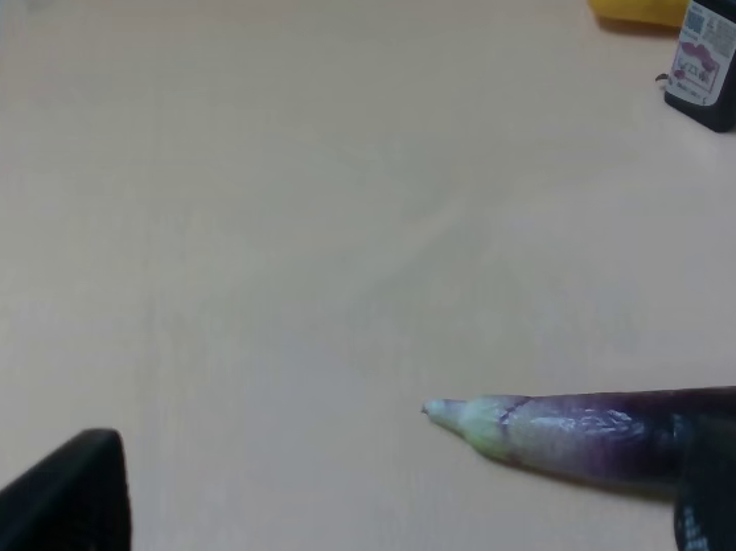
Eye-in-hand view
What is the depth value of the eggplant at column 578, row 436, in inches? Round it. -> 12 inches or so.
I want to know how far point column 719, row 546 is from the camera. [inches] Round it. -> It's roughly 3 inches from the lens.
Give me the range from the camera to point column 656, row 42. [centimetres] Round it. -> That's 44 centimetres.
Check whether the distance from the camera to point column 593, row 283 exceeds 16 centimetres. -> Yes
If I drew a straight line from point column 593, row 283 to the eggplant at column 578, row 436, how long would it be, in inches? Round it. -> Looks like 4 inches.
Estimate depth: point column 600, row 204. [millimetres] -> Somewhere near 390 millimetres.
